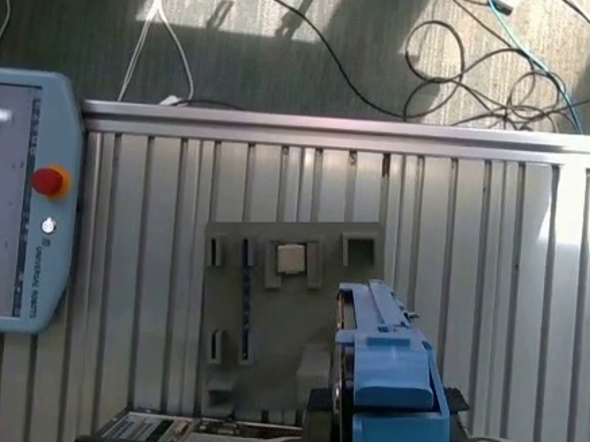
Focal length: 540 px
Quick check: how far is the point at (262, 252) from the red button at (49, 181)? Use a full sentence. Measured point to point, the point at (262, 252) and the red button at (49, 181) are 0.244 m apart.
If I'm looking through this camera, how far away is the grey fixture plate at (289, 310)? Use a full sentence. From the viewpoint of this photo, the grey fixture plate at (289, 310) is 0.624 m away.
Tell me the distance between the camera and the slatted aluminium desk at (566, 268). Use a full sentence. From the viewpoint of this photo, the slatted aluminium desk at (566, 268) is 0.604 m away.
